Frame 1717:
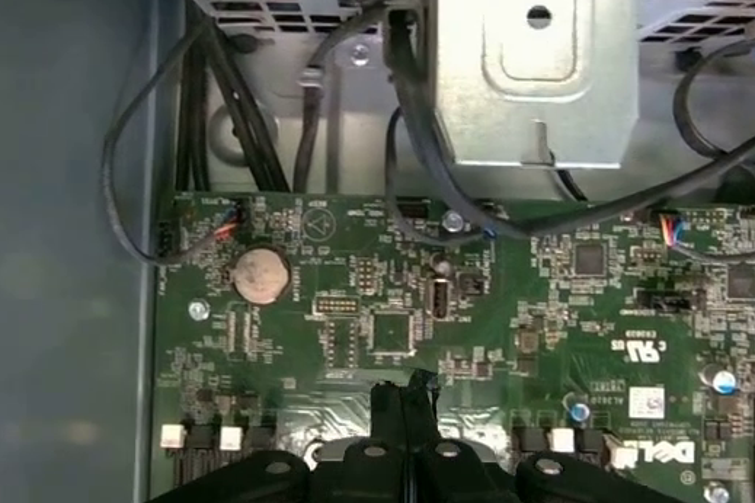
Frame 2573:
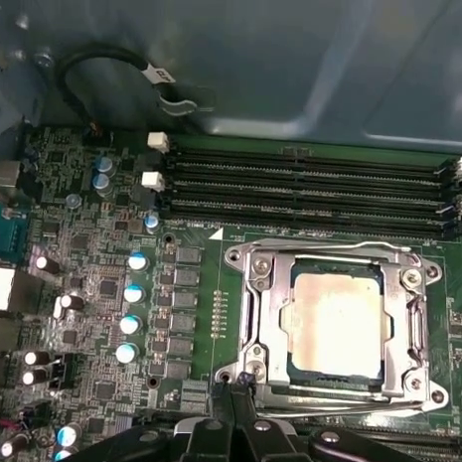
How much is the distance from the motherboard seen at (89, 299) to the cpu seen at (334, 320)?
11.3cm

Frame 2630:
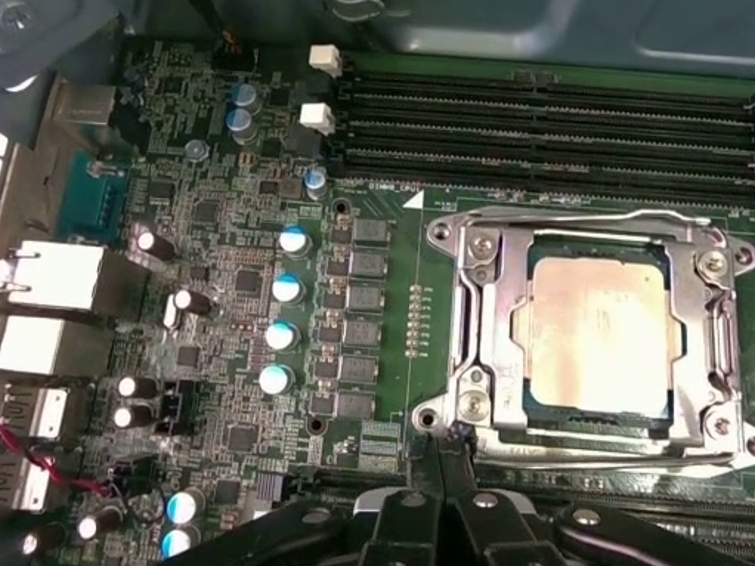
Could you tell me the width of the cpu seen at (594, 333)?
4.6cm

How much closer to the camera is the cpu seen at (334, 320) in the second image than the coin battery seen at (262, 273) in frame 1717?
3.7cm

